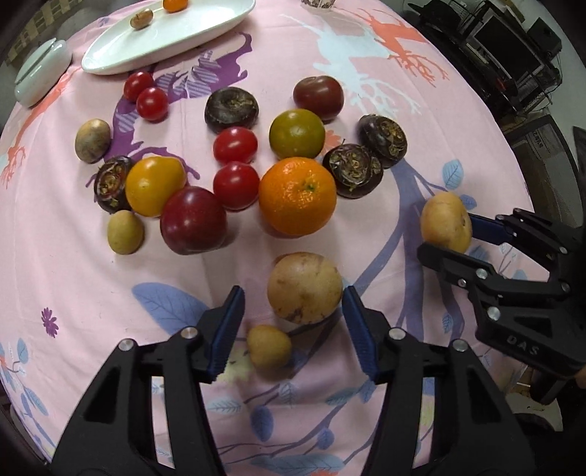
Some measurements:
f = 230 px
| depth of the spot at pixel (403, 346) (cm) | 6.5 |
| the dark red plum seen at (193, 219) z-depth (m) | 0.108 |
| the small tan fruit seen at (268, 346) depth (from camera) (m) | 0.111 |
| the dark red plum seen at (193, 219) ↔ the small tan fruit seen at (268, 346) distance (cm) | 7.8 |
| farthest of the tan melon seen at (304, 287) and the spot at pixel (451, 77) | spot at pixel (451, 77) |
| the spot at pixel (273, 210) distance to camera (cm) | 11.8 |
